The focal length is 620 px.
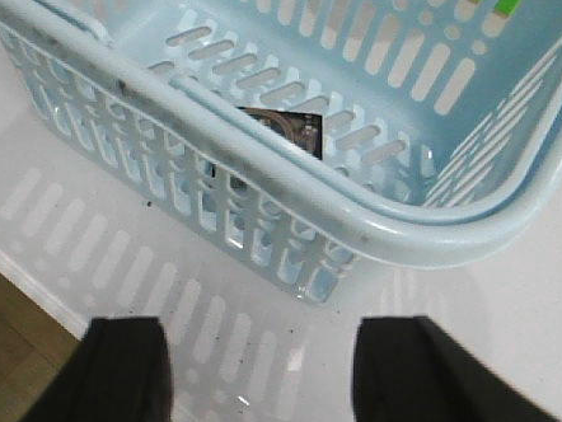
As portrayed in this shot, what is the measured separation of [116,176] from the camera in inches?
16.28

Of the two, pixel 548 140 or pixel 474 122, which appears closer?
pixel 548 140

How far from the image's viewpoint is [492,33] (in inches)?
15.13

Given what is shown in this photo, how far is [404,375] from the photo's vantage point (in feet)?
0.320

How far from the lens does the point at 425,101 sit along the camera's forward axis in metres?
0.444

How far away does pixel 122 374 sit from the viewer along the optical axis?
0.095 metres

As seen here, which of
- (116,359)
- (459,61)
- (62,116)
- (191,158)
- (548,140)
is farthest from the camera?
(459,61)

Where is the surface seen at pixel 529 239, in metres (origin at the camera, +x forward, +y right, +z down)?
(0.445, 0.171, 0.019)

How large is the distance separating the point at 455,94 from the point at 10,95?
31.4 centimetres

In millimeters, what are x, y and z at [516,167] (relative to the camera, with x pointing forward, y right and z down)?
(241, 88, -17)

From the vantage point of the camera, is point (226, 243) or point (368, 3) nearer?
point (226, 243)

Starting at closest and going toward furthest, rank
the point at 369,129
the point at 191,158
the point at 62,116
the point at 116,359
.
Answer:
1. the point at 116,359
2. the point at 191,158
3. the point at 62,116
4. the point at 369,129

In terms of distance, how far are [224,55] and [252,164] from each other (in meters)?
0.267

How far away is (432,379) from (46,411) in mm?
56

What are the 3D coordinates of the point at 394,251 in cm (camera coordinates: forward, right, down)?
(22.4, 4.0, 1.4)

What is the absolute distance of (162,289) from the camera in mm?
390

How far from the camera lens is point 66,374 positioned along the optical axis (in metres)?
0.095

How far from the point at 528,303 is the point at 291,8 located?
0.267 metres

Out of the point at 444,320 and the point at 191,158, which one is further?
the point at 444,320

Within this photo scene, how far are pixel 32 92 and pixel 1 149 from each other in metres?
0.066

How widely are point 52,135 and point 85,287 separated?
11.6cm

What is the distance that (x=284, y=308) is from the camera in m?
0.396

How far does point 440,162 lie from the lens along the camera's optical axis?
44.7cm
